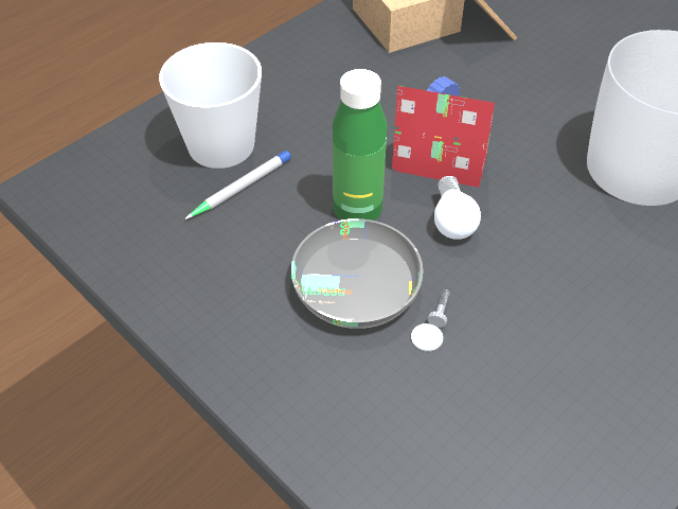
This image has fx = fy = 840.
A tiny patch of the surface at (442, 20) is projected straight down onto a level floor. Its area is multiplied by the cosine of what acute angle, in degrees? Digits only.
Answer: 90
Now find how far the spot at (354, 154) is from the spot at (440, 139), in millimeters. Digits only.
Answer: 97
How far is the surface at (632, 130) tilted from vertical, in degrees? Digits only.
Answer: 2
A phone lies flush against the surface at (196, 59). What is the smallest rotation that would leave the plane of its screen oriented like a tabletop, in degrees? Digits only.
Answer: 81
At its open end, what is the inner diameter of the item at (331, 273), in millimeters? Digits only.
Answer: 99
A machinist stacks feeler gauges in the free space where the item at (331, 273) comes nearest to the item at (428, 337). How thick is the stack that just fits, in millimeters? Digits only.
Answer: 15
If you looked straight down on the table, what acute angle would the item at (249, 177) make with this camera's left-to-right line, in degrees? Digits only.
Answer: 43
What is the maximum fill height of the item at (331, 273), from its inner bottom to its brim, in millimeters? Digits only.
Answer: 16
